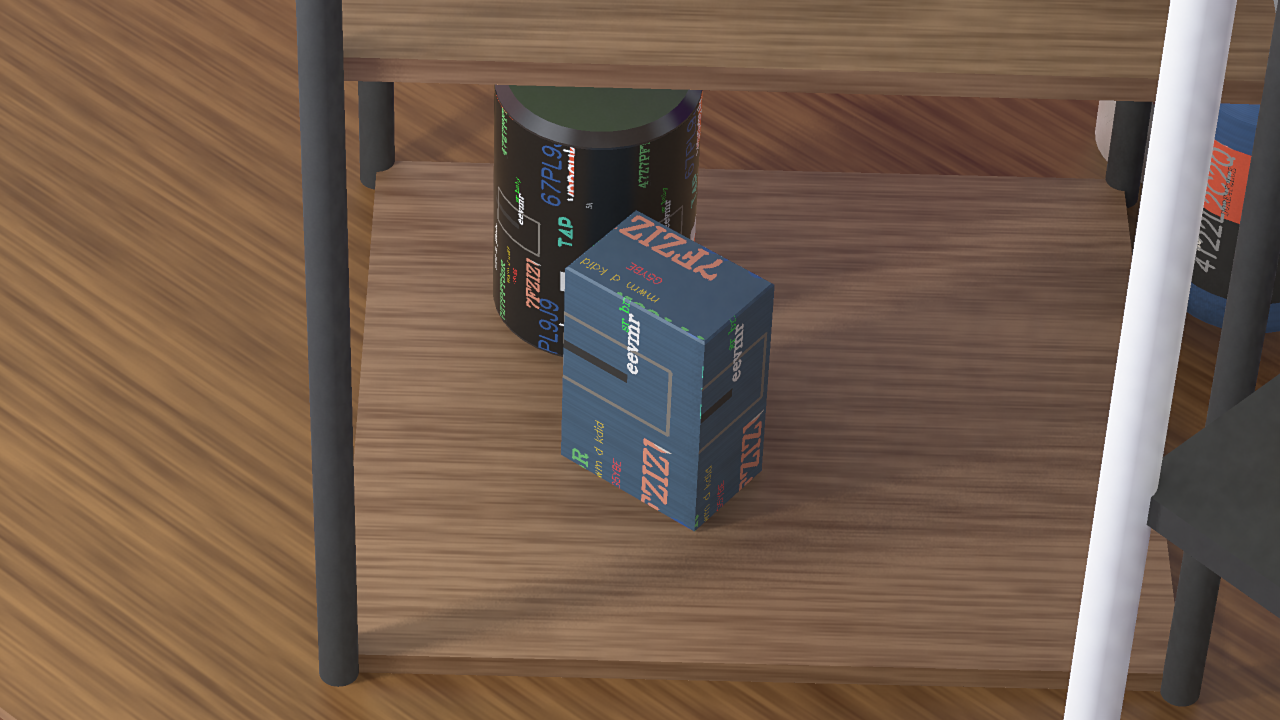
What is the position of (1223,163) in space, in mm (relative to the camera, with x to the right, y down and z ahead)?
(212, -72, 1511)

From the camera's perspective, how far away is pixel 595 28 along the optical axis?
4.095 ft

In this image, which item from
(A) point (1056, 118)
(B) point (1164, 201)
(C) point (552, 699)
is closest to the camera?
(B) point (1164, 201)

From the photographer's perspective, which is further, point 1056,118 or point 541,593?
point 1056,118

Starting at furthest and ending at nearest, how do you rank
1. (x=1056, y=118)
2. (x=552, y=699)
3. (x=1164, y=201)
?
1. (x=1056, y=118)
2. (x=552, y=699)
3. (x=1164, y=201)

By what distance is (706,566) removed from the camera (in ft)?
4.755

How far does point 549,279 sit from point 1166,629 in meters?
0.254

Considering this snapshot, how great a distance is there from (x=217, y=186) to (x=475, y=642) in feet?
0.876

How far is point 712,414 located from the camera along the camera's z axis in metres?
1.429

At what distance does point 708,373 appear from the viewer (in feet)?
4.630

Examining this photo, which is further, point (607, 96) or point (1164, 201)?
point (607, 96)

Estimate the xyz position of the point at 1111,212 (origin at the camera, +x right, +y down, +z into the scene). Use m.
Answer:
(0.181, -0.057, 1.593)

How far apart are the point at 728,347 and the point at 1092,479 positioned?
0.516 feet

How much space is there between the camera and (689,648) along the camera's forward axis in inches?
55.94

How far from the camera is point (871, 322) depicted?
5.063ft

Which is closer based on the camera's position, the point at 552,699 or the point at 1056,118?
the point at 552,699

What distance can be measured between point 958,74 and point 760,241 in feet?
1.123

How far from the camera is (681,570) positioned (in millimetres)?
1448

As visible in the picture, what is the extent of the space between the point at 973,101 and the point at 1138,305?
1.994 feet

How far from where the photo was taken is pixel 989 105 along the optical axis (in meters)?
1.651

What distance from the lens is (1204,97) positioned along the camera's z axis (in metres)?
1.002

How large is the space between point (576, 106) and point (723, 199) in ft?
0.482

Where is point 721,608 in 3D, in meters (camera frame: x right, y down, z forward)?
(0.028, 0.086, 1.435)
